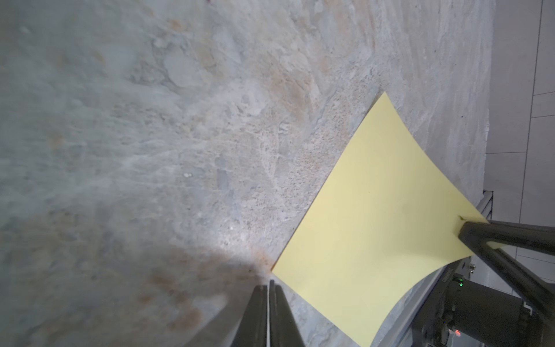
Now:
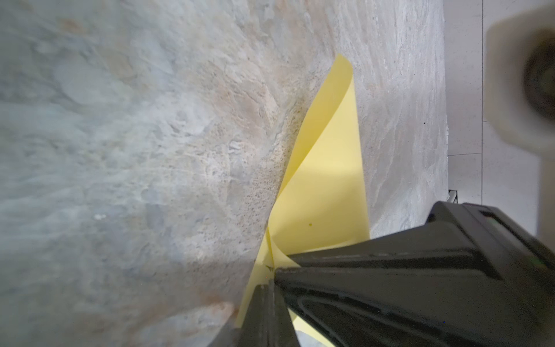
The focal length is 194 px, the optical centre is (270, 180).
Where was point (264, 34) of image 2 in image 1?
[313, 27]
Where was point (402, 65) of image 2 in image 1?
[442, 55]
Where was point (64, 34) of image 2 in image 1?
[172, 31]
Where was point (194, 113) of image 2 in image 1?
[254, 97]
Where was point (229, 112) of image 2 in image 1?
[281, 97]
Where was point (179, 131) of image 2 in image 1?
[242, 112]
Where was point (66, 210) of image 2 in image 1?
[167, 167]
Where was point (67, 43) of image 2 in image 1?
[173, 39]
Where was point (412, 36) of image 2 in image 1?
[456, 23]
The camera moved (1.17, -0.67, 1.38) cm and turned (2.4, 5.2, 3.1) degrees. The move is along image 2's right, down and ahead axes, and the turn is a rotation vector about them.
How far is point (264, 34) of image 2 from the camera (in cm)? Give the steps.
Same point in image 1: (313, 27)
Lens distortion: small, but non-square pixels can throw off triangulation
Depth by eye: about 9.1 cm
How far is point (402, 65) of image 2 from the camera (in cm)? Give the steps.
Same point in image 1: (442, 55)
Lens distortion: small, but non-square pixels can throw off triangulation
Depth by eye: about 21.1 cm
